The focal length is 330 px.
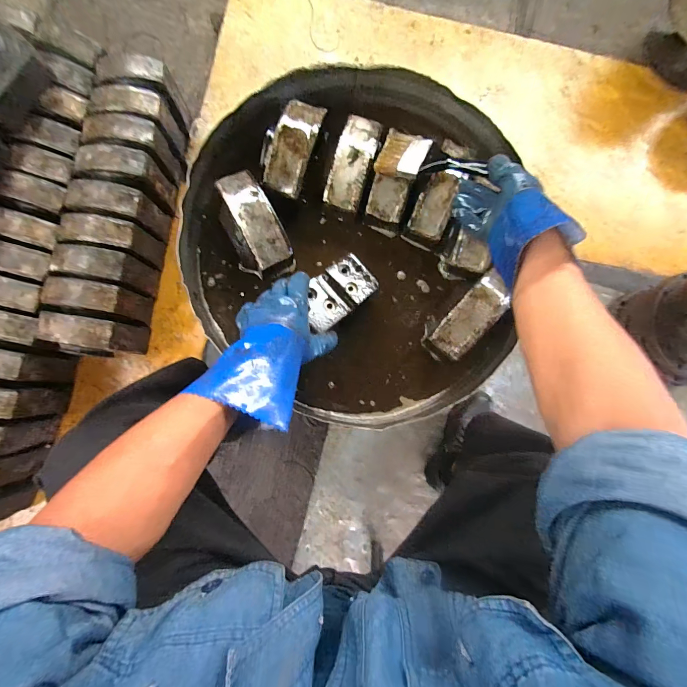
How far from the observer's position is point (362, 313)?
1.910ft

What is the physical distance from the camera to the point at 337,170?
527mm

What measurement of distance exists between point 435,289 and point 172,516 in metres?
0.50

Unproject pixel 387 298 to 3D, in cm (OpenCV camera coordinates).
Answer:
(7.8, -8.0, 58.4)

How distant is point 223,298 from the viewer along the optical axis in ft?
1.87

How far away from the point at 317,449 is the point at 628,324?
882 mm

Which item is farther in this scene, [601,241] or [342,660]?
[601,241]

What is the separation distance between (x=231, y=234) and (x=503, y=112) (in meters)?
1.00

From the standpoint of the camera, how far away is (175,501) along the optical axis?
1.057ft

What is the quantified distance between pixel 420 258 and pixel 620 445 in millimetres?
424

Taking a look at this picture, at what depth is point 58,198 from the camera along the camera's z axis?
29.10 inches

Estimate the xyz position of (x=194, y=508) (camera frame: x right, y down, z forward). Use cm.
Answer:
(-17.7, 19.6, 38.8)

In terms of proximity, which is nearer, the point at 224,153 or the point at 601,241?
the point at 224,153

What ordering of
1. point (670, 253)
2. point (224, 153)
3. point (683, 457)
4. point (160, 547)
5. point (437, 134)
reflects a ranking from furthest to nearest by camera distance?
point (670, 253) → point (437, 134) → point (224, 153) → point (160, 547) → point (683, 457)

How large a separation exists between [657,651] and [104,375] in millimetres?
1134

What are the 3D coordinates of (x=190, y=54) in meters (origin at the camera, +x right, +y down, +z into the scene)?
(-0.463, -0.874, 0.992)

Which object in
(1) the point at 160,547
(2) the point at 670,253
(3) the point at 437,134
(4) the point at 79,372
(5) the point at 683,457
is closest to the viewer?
(5) the point at 683,457

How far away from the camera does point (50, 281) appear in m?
0.73

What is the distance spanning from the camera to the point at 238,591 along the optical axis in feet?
0.87

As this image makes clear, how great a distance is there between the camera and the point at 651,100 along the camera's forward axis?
1150 millimetres

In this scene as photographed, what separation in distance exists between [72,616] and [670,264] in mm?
1490

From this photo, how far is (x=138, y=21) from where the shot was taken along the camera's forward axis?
0.99 metres

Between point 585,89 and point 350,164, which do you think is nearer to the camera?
point 350,164
